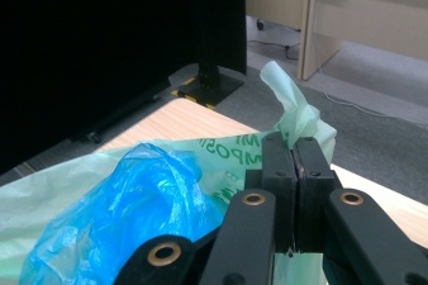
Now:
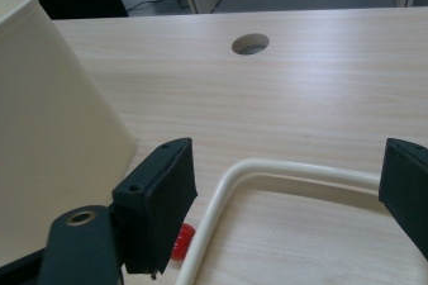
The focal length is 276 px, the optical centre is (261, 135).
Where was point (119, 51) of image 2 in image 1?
hidden
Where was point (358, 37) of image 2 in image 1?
out of view
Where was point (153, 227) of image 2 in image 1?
on the gripper
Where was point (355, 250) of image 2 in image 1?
out of view
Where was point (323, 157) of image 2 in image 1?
out of view
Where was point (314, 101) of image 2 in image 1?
out of view
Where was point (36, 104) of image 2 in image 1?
out of view
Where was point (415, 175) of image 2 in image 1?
on the gripper
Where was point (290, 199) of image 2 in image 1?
out of view
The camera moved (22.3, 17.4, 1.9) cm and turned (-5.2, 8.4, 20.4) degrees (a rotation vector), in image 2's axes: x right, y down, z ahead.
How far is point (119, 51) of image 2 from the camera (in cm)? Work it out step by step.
In image 1: hidden, so can't triangulate
Estimated depth ≈ 40.1 cm
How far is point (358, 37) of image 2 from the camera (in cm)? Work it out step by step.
In image 1: out of view, so can't triangulate
Estimated depth ≈ 33.4 cm
